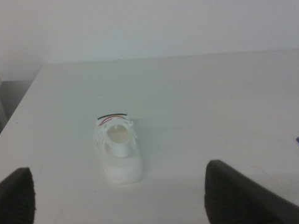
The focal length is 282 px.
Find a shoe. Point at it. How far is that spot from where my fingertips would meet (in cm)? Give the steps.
Where the fingertips would meet: pixel (121, 185), depth ≈ 11.9 cm
Shoe: pixel (118, 149), depth ≈ 32.2 cm
Ahead = object depth − fingertip depth = 32.2 − 11.9 = 20.3 cm
Right of the fingertips ≈ 0.3 cm
Down from the fingertips ≈ 1.2 cm
Total distance = √(ahead² + right² + down²) = √(20.3² + 0.3² + 1.2²) = 20.3 cm
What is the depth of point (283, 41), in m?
0.593
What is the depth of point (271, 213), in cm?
7.7
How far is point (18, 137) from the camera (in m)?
0.425
